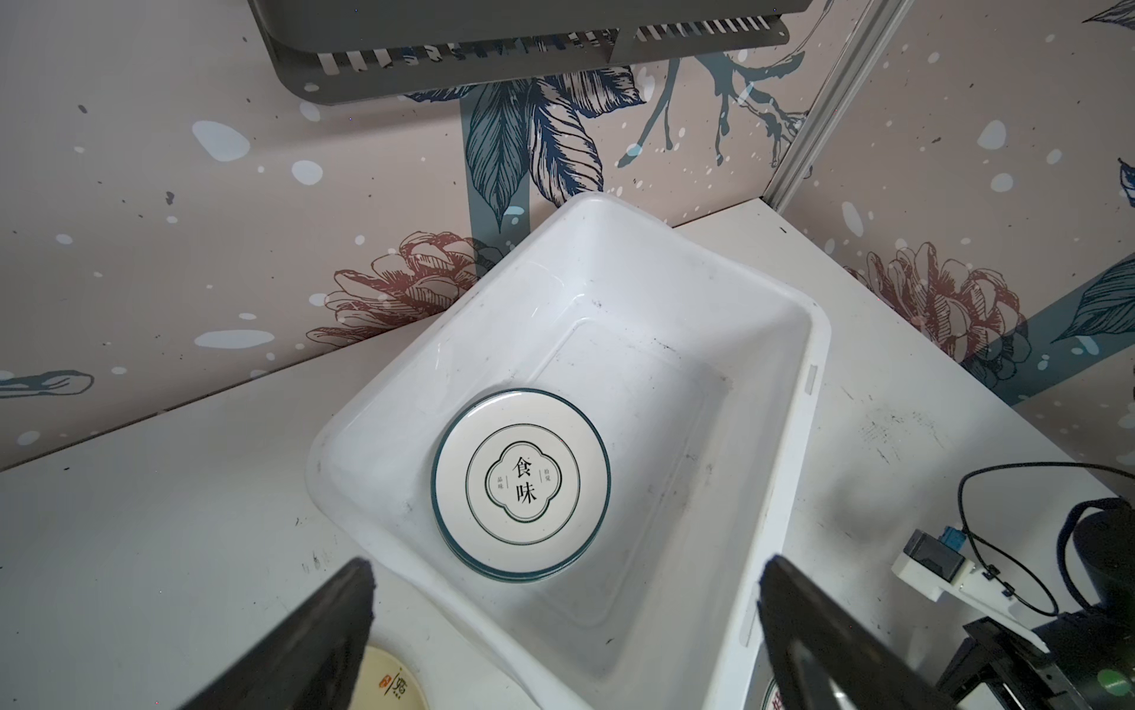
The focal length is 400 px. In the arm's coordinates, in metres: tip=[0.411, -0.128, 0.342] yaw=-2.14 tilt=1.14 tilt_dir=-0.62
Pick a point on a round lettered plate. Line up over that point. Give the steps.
Round lettered plate: pixel (522, 467)
Going straight down, the gripper lands at: (527, 644)
Error right in the picture ≈ -0.007 m
Error up in the picture ≈ 0.151 m
Picture right, in the arm's axes = (cos(yaw), sin(yaw)) = (cos(-2.14), sin(-2.14)) = (-0.539, -0.842)
Picture up, in the arm's axes = (-sin(yaw), cos(yaw)) = (0.842, -0.539)
Move = error right × picture right + error up × picture up = -0.007 × (-0.539, -0.842) + 0.151 × (0.842, -0.539) = (0.131, -0.075) m
Goal = tip + move = (0.411, -0.128) + (0.131, -0.075) = (0.542, -0.203) m
Distance to move = √(0.131² + (-0.075)²) = 0.151 m
Lined up to begin with (within 0.02 m)? 0.151 ≥ 0.02, so no
